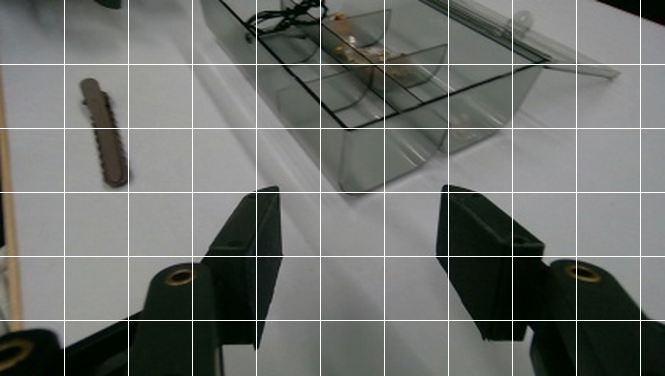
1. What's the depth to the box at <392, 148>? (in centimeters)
14.7cm.
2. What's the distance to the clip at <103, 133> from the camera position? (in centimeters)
17.6cm.
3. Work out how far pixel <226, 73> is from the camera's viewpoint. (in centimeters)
22.6cm.
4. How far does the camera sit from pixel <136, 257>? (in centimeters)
13.6cm.
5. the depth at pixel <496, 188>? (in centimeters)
17.3cm.
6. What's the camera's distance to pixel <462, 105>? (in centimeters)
15.4cm.
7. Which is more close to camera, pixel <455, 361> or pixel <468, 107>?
Pixel <455, 361>.
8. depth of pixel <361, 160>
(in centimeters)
14.1cm.
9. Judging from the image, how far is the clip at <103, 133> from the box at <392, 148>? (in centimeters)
14.9cm.
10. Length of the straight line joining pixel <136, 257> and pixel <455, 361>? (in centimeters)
12.7cm.
